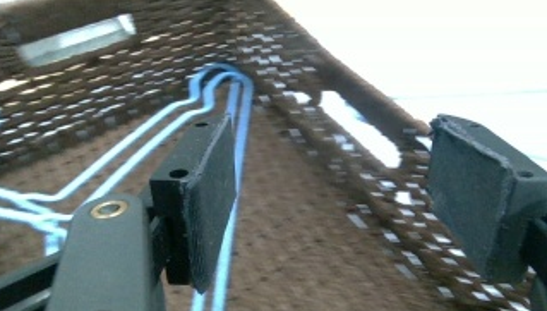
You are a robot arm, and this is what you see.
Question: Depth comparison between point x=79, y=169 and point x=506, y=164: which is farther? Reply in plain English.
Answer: I'd go with point x=79, y=169.

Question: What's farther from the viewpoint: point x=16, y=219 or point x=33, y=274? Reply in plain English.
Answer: The farther one is point x=16, y=219.

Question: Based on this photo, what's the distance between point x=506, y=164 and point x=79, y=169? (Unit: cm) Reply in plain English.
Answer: Somewhere around 32.6 cm.

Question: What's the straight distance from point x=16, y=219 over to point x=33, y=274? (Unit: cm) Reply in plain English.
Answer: Straight line: 26.7 cm.

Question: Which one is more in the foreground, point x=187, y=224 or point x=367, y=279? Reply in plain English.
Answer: The closer one is point x=187, y=224.

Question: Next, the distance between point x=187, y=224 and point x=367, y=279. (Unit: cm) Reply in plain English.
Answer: Approximately 21.1 cm.

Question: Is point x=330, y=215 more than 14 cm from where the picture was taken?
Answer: Yes.

